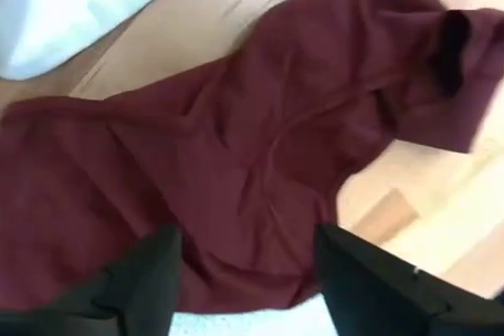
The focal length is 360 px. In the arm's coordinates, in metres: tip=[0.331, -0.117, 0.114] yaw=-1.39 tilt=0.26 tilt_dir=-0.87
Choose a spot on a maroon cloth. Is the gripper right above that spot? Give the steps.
Maroon cloth: at (221, 165)
Spot straight below the gripper: (210, 196)
Offset right in the image ≈ 0.006 m
Offset up in the image ≈ 0.013 m
Image right, in the arm's axes = (cos(yaw), sin(yaw)) = (cos(-1.39), sin(-1.39)) = (0.180, -0.984)
Image up, in the arm's axes = (-sin(yaw), cos(yaw)) = (0.984, 0.180)
Move = offset right * image right + offset up * image up = 0.006 * (0.180, -0.984) + 0.013 * (0.984, 0.180) = (0.014, -0.004) m
Goal = tip + move = (0.331, -0.117) + (0.014, -0.004) = (0.345, -0.121) m
Distance to move = sqrt(0.014^2 + (-0.004)^2) = 0.015 m
Lined up (within 0.02 m)? 0.015 < 0.02, so yes
